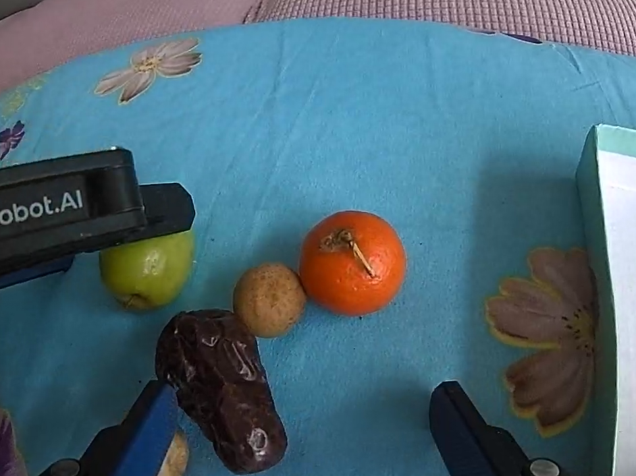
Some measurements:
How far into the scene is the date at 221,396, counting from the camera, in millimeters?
about 116 millimeters
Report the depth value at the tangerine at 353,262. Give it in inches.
about 4.9 inches
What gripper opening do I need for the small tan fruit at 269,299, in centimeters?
about 2.4 centimeters
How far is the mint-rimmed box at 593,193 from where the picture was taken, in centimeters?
about 12.3 centimeters
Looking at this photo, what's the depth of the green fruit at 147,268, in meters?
about 0.145 meters
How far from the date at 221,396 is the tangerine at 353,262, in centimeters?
about 5.6 centimeters
